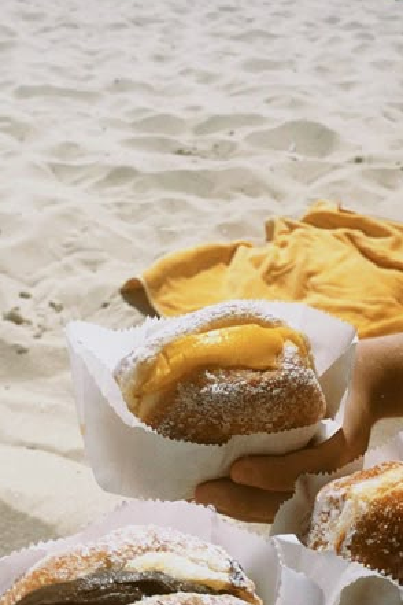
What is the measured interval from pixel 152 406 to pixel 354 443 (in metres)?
0.51

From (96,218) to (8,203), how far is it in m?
0.53

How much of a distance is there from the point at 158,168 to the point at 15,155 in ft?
3.11

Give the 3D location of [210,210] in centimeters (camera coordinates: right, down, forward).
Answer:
(5, -51, 440)

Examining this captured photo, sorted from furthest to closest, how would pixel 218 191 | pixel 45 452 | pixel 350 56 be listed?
pixel 350 56, pixel 218 191, pixel 45 452

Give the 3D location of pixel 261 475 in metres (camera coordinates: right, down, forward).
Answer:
(0.13, 0.37, 1.66)

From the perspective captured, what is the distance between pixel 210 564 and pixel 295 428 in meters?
0.54

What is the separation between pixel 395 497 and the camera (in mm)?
1435

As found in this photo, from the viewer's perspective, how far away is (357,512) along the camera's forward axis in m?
1.43

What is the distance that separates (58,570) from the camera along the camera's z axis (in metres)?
1.15

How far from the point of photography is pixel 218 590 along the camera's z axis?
117 cm

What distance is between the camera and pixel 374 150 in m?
5.13

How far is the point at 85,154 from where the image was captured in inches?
202

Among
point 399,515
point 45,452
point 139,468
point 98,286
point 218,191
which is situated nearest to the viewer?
point 399,515

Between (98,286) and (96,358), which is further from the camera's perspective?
(98,286)

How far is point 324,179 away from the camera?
15.6ft

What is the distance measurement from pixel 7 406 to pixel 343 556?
1647mm

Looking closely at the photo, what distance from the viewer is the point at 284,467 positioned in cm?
168

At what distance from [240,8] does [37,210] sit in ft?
22.2

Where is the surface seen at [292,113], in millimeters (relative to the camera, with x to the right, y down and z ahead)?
(664, -1369, 5820)

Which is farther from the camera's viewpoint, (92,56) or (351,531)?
(92,56)

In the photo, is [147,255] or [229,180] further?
[229,180]

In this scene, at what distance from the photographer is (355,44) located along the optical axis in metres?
7.98
